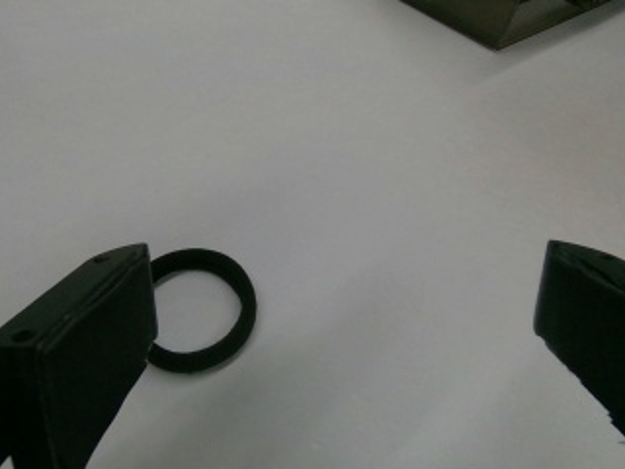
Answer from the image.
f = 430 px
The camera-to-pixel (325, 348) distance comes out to 14.7 cm.
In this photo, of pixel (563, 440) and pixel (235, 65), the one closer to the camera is pixel (563, 440).
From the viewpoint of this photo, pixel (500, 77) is 28.0 cm away.
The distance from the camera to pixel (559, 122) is 25.5 cm.
